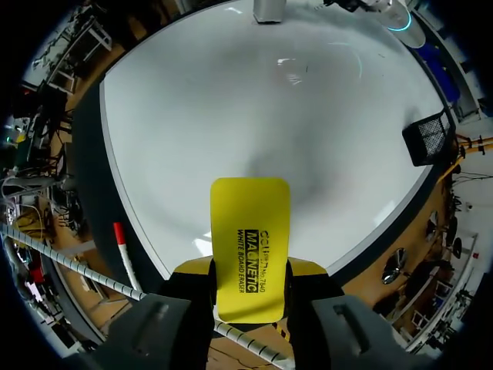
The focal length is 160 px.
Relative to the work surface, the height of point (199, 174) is 0.0 inches.
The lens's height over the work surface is 7.4 inches.
